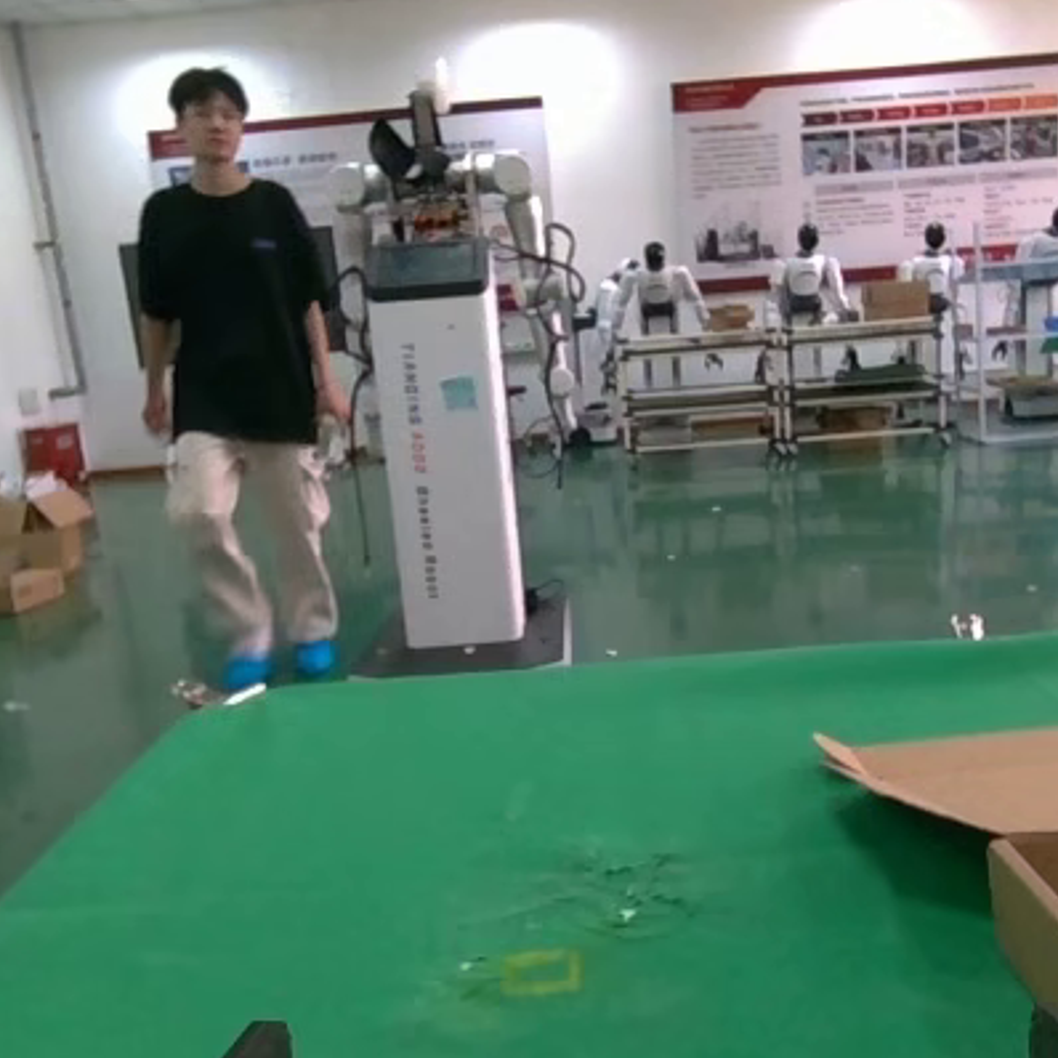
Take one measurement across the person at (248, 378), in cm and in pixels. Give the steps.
Physical size ~ 50.2 cm
Edges: (148, 395), (332, 365)
Size in pixels = sqrt((332 - 148)**2 + (395 - 365)**2) = 186 px
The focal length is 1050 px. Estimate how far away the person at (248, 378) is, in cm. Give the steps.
Distance from the camera = focal length * physical size / size in pixels = 1050 * 50.2 / 186 = 283.4 cm
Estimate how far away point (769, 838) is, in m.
0.63
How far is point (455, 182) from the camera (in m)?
2.76
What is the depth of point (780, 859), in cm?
60.6
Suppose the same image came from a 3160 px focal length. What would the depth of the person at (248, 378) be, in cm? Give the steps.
Distance from the camera = focal length * physical size / size in pixels = 3160 * 50.2 / 186 = 852.9 cm
